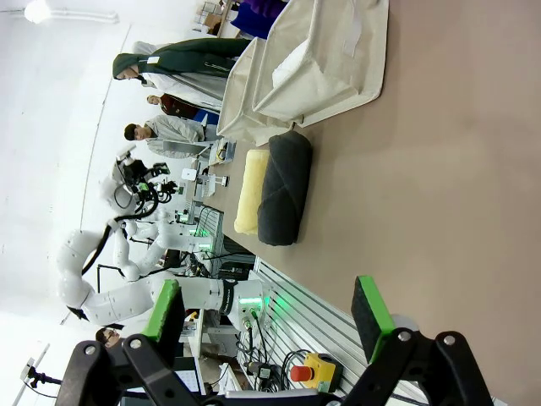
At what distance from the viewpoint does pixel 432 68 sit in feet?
1.060

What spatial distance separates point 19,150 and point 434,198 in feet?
19.009

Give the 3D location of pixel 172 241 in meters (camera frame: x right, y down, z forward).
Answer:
(-0.706, 0.225, 2.104)

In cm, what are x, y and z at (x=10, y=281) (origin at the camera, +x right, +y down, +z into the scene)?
(-446.3, 122.1, 378.2)

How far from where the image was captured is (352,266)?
42.8cm

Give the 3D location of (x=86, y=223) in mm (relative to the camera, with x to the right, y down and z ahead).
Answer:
(-3071, 231, 4482)

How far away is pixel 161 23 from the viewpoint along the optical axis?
15.452 ft

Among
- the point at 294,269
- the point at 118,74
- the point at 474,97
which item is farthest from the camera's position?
the point at 118,74

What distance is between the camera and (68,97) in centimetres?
425.5

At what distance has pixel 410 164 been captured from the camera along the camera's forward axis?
0.351 meters

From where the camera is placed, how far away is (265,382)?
88.4 centimetres

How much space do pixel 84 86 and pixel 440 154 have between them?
5.743 meters

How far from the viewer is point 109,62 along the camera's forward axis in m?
4.564

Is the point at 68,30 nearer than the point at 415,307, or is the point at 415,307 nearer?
the point at 415,307

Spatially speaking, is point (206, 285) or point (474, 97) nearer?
point (474, 97)

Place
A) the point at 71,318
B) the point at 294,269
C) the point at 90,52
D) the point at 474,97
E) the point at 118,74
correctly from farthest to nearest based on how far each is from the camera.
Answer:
the point at 90,52, the point at 71,318, the point at 118,74, the point at 294,269, the point at 474,97

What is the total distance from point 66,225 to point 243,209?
4.888 meters

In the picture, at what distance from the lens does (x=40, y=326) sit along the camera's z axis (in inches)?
134.38

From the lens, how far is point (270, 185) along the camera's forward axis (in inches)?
23.08

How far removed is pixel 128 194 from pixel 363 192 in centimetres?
85.5

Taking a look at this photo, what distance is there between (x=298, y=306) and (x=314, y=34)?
697 mm

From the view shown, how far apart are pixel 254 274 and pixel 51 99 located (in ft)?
17.100

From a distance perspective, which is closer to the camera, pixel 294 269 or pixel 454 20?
pixel 454 20
